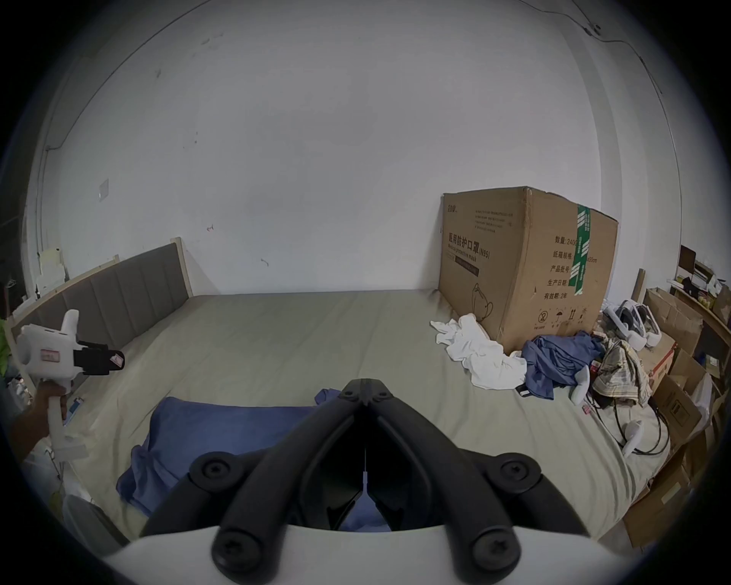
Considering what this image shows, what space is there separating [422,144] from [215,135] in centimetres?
111.4

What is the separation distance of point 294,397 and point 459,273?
29.88 inches

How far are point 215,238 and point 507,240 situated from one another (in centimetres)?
135.1

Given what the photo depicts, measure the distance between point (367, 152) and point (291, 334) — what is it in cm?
86.6

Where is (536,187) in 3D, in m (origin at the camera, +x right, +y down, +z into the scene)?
(1.013, -0.623, 0.917)

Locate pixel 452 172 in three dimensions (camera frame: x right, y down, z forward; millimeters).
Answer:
(431, -600, 914)

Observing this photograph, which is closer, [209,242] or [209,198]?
[209,198]

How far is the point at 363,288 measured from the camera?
1.14 metres

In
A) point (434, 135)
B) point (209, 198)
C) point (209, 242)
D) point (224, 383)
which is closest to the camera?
point (224, 383)

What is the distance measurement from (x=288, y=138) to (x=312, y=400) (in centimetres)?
110.5

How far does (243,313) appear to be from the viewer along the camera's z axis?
0.87 meters

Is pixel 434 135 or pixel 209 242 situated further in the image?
pixel 209 242

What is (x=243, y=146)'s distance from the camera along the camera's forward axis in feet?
2.74

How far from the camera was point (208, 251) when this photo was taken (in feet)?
3.42

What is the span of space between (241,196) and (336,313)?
79.1cm

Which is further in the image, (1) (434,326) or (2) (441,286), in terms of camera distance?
(2) (441,286)

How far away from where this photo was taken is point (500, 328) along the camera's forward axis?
0.55 metres

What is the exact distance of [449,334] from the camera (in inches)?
26.42

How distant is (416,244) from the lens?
41.65 inches

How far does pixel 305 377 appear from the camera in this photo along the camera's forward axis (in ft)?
1.72

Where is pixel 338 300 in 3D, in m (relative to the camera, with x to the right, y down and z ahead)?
(-0.123, 0.034, 0.988)

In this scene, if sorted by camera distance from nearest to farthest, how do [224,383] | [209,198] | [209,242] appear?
[224,383], [209,198], [209,242]

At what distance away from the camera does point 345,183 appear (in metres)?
0.94
